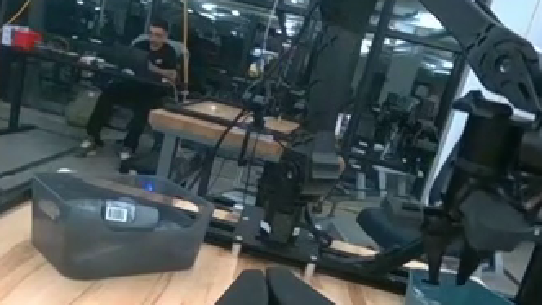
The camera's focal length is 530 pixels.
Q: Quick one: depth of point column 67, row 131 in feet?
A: around 12.8 ft
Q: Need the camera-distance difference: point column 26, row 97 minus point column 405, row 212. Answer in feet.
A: around 10.5 ft
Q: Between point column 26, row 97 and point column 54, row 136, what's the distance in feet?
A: around 1.2 ft
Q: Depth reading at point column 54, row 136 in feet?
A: around 12.9 ft
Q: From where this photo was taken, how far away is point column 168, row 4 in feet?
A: around 12.7 ft
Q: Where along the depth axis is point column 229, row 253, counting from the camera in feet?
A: around 2.4 ft
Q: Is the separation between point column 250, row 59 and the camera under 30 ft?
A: yep
